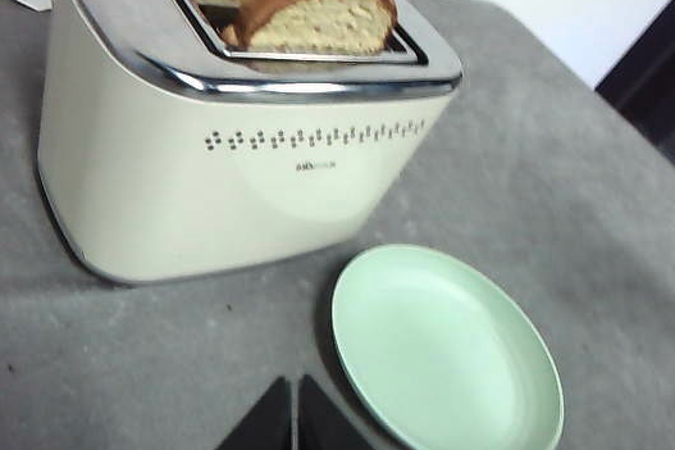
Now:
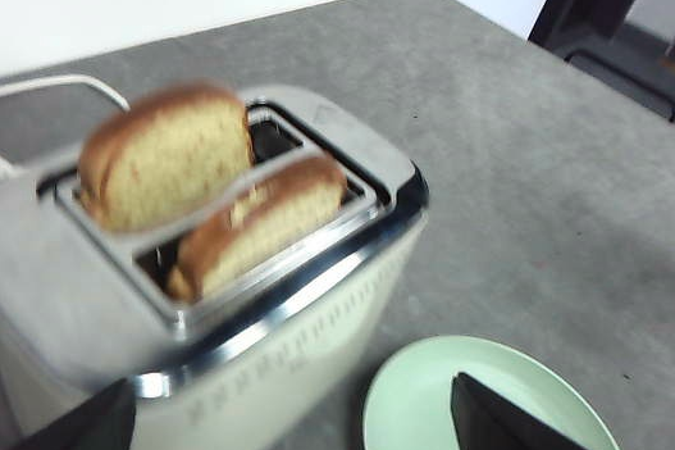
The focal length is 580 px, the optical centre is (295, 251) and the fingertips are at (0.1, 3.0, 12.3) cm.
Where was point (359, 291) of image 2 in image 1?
[375, 127]
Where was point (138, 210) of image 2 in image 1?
out of view
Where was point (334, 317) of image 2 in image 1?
[348, 139]
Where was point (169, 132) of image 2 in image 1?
out of view
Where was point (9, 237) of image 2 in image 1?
out of view
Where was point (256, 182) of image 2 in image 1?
out of view
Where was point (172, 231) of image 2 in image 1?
[235, 7]
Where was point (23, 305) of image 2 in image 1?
out of view
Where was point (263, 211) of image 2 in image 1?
out of view
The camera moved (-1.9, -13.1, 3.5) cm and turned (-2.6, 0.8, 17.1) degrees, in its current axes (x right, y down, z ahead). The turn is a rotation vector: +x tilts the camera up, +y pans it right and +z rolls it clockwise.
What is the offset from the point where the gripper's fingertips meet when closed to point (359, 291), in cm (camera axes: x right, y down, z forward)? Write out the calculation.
Same point in image 1: (375, 127)
Lens distortion: small
With the camera's turn undone = (375, 127) rotated by (2.6, -0.8, -17.1) degrees = (323, 83)
Shift in y = 83 - 291 = -208 px
Pixels from centre = 83 - 251 = -168 px
Depth = (focal length * move down - pixels from centre * move ahead) / shift = (580 * (-13.1) - (-168) * 3.5) / (-208) = (-7598 - (-588)) / (-208) = -7010 / (-208) = 33.7 cm
Right of the camera = (x - centre x) * depth / focal length = (359 - 295) * 33.7 / 580 = 3.7 cm
Down from the camera = (y - centre y) * depth / focal length = (291 - 251) * 33.7 / 580 = 2.3 cm
Offset = (right, down, depth) - fingertips = (3.7, 2.3, 33.7) - (0.1, 3.0, 12.3) = (3.6, -0.7, 21.4) cm
Between the fingers? no
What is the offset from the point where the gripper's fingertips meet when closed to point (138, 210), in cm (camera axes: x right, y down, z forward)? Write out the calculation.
Same point in image 1: out of view, so can't triangulate
Depth ≈ 30.9 cm
Right of the camera = (x - centre x) * depth / focal length = (138 - 295) * 30.9 / 580 = -8.4 cm
Down from the camera = (y - centre y) * depth / focal length = (210 - 251) * 30.9 / 580 = -2.2 cm
Offset = (right, down, depth) - fingertips = (-8.4, -2.2, 30.9) - (0.1, 3.0, 12.3) = (-8.5, -5.2, 18.6) cm
Between the fingers? no
